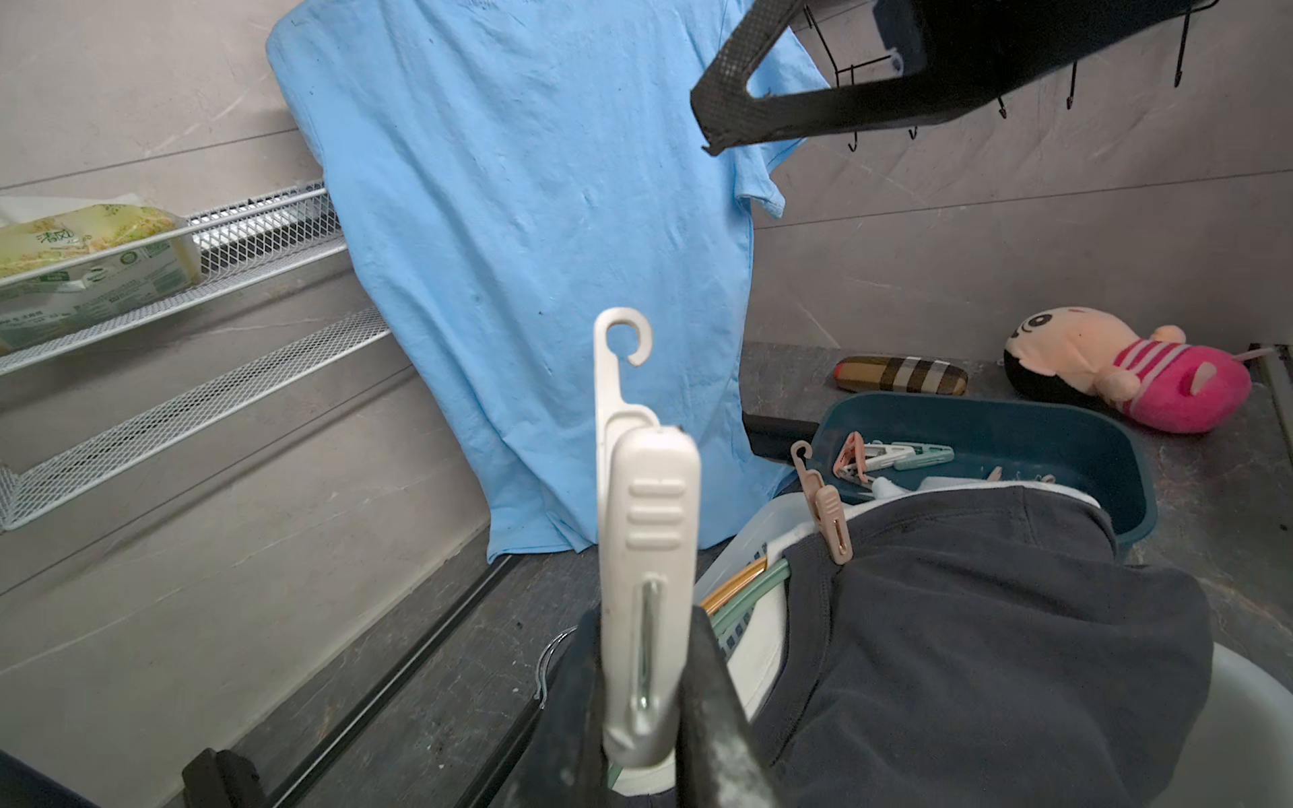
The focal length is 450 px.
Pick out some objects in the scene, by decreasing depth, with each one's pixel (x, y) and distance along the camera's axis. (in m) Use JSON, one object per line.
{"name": "brown plaid case", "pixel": [863, 373], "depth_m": 0.618}
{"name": "light green clothespin", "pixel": [924, 455], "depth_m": 0.485}
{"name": "pink plush doll", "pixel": [1070, 355], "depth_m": 0.474}
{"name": "light blue t-shirt", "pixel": [502, 176], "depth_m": 0.431}
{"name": "white mesh shelf", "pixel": [241, 245], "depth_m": 0.419}
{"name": "dark teal plastic tray", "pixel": [1087, 451], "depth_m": 0.409}
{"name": "beige plastic clothespin", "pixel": [825, 503], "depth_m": 0.274}
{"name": "dark gray garment", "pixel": [993, 648], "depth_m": 0.204}

